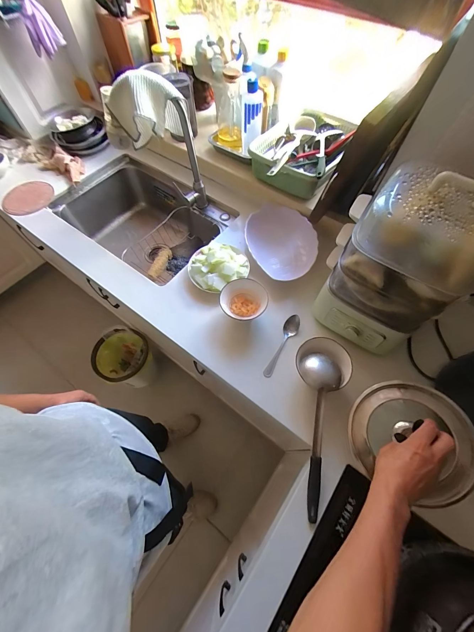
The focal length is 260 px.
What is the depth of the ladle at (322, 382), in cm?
53.6
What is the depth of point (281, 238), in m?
0.742
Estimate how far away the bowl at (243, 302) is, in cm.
68.2
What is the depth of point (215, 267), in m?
0.696
